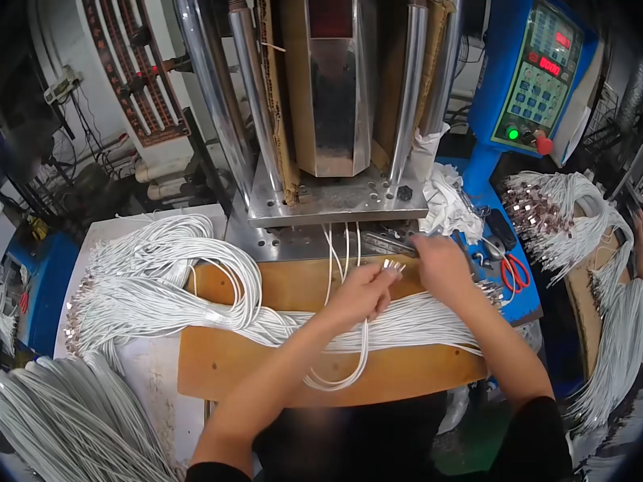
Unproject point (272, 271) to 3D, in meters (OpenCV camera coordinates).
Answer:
(-0.092, 0.058, 0.456)

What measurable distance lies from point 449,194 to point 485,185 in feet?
0.31

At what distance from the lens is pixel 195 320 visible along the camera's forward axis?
1.177ft

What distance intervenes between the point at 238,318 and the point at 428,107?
1.476ft

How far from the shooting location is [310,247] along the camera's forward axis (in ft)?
1.58

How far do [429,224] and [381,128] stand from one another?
21.2cm

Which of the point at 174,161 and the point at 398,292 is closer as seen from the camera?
the point at 398,292

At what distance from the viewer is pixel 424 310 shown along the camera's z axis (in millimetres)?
372

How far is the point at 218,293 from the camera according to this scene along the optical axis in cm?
41.5

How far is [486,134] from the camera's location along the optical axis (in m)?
0.34

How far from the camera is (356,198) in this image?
1.219 feet

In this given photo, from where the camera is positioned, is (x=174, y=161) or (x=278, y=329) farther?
(x=174, y=161)

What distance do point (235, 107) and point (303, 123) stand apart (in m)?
0.14

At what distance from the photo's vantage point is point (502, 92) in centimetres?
25.8

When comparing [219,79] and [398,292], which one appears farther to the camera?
[398,292]

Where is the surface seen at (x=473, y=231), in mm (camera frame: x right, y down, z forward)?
(322, -20, 450)

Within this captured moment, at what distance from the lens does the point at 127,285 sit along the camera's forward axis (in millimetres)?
402

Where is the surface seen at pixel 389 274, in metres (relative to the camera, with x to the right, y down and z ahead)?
(0.096, 0.047, 0.340)

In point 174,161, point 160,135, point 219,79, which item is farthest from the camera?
point 174,161

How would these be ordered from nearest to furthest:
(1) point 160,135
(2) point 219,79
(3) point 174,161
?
(2) point 219,79 → (1) point 160,135 → (3) point 174,161

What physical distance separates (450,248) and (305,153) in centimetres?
26.4

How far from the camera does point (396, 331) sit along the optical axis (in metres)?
0.36

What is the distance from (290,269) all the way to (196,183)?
351 mm
